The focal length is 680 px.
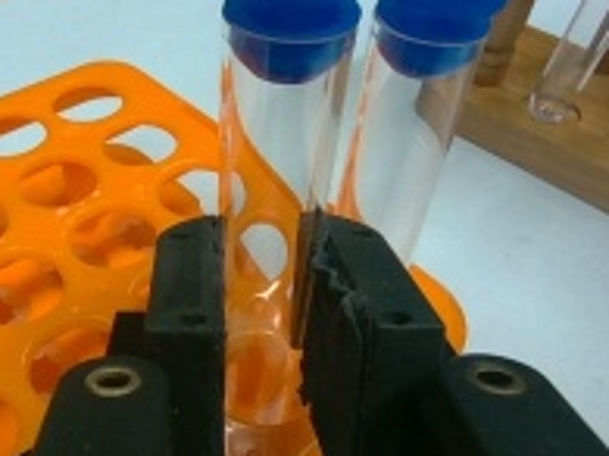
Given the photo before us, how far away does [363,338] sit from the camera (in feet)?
0.248

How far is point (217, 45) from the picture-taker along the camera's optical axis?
0.952ft

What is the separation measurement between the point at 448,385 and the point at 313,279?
0.022m

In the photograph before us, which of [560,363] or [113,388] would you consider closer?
[113,388]

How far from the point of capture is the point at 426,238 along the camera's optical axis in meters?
0.217

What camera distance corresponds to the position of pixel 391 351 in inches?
2.94

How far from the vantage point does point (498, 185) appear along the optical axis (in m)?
0.241

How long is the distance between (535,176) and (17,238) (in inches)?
7.03

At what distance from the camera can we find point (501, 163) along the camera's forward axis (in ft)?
0.818

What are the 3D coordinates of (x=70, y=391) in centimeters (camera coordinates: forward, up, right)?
(6.5, -1.6, -2.3)

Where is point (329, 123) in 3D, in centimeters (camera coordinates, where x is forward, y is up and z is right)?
(7.1, 1.1, 0.2)

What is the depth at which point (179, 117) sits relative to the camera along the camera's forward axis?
0.546ft

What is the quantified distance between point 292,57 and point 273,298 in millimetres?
33

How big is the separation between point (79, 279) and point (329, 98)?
7.6 centimetres

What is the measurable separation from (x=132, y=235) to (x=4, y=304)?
0.097 feet

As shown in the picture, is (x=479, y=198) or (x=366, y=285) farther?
(x=479, y=198)

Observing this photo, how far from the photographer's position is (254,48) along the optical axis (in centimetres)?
6.4

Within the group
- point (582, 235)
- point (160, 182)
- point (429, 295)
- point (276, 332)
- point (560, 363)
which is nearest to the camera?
point (276, 332)

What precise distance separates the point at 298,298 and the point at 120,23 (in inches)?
9.69

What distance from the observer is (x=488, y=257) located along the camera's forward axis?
21.5 centimetres

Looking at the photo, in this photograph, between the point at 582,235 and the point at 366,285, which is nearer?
the point at 366,285

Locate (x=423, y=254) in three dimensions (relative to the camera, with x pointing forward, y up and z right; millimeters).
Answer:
(212, -8, 35)

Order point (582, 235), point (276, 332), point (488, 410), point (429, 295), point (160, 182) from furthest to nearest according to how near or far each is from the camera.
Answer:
point (582, 235)
point (160, 182)
point (429, 295)
point (276, 332)
point (488, 410)
